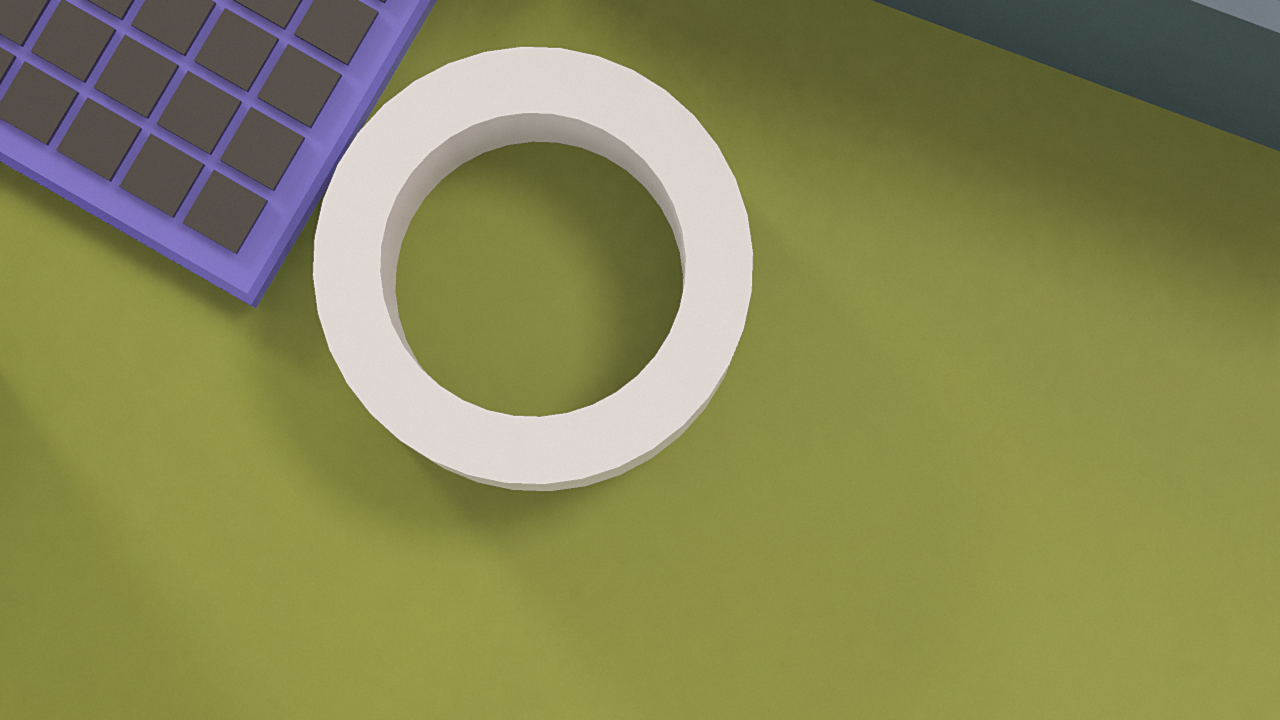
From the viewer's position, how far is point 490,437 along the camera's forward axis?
2.499 ft

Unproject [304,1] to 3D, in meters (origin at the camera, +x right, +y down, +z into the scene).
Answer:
(-0.088, -0.094, 0.805)

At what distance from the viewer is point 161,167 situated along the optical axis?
0.798 m

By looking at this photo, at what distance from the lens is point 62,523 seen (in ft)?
2.651

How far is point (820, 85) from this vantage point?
817 millimetres

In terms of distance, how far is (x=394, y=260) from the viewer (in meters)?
0.805

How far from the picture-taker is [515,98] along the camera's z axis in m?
0.768

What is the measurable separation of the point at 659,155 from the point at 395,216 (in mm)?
69

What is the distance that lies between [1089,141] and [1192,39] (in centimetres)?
8.6

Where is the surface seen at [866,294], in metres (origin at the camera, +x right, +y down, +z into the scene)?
(0.060, -0.017, 0.813)

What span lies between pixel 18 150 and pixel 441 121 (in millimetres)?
117

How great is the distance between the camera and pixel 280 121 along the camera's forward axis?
0.802m

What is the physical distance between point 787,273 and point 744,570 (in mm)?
79

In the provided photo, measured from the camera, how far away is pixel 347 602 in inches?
31.75

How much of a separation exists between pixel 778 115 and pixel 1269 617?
0.604ft

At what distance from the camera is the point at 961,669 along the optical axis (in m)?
0.805

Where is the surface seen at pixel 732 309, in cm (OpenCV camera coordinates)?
(2.3, -1.3, 76.4)

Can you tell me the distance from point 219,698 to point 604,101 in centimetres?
18.7
